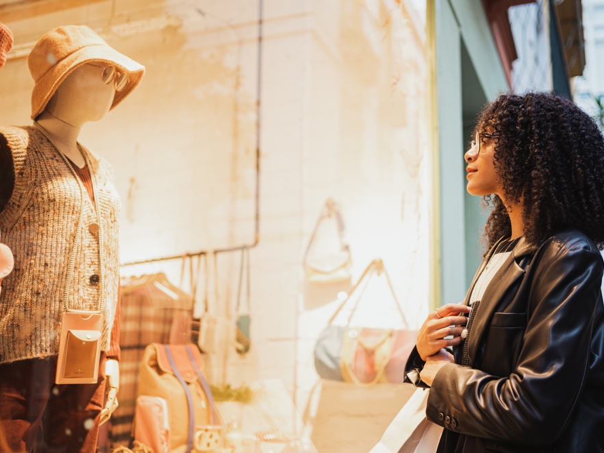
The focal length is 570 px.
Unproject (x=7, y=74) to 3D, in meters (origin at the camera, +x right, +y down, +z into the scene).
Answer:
(-0.66, -0.34, 1.29)

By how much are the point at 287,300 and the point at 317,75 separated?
3.76 ft

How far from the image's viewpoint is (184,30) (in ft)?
7.11

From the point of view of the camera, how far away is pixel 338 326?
2.95 m

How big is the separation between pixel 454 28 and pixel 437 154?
108 centimetres

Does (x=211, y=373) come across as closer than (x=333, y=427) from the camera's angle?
Yes

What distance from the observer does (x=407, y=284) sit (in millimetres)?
3196

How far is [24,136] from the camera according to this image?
4.34ft

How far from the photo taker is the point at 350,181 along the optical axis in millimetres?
3130

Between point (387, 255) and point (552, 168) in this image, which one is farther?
point (387, 255)

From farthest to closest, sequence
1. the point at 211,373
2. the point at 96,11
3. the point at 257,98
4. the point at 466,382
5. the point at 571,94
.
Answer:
the point at 571,94
the point at 257,98
the point at 211,373
the point at 96,11
the point at 466,382

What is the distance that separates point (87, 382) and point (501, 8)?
16.3ft

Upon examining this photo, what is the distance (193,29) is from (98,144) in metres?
0.83

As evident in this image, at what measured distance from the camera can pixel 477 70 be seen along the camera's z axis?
471 cm

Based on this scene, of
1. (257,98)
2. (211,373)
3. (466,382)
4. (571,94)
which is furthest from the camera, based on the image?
(571,94)

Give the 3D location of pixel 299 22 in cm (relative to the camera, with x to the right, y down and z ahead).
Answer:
(-1, -98, 275)

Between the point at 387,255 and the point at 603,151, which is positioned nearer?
the point at 603,151

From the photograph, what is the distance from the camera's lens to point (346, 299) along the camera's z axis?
118 inches

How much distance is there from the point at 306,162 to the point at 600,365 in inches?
74.7

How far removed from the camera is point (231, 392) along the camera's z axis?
2357 mm

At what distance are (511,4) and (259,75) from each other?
3.32 meters

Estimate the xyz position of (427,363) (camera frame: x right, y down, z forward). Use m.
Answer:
(0.31, 0.34, 1.42)

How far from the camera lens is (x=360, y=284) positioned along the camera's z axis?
3061mm
